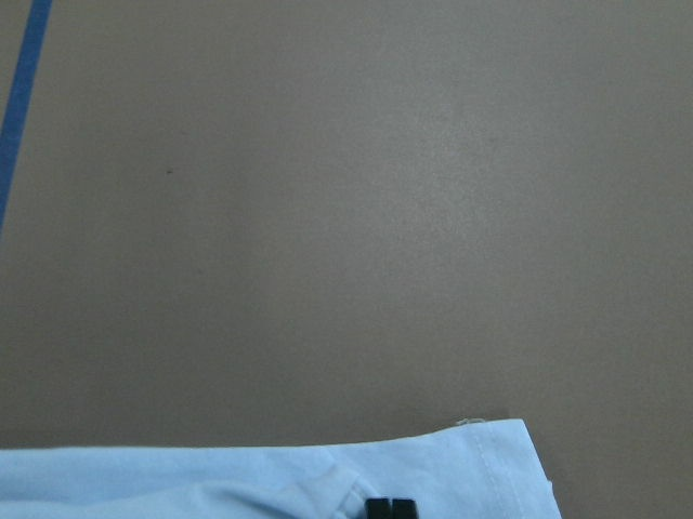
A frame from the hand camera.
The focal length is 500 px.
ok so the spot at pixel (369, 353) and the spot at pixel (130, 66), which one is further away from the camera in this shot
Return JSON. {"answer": "spot at pixel (130, 66)"}
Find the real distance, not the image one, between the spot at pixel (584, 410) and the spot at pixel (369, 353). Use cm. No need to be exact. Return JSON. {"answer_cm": 9}
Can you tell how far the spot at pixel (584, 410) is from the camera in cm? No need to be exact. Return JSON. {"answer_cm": 20}
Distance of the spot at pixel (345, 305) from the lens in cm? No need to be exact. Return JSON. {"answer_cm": 21}
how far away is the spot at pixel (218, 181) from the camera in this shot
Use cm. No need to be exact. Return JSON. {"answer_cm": 23}
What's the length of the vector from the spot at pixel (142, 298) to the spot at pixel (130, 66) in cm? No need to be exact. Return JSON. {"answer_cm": 12}
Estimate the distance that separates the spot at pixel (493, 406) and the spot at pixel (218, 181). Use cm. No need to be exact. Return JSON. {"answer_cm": 15}
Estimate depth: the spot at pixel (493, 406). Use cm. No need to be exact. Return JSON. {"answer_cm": 20}
